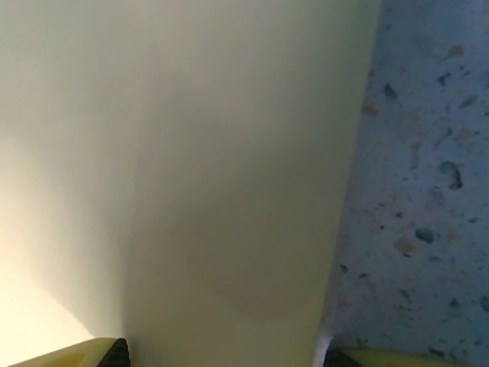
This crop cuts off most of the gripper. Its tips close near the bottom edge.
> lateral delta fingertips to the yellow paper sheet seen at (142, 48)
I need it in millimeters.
About 15 mm left.
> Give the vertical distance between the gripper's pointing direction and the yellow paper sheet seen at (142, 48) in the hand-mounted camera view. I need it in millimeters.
57 mm up.
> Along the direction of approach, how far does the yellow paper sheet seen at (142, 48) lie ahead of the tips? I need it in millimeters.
Still 11 mm.
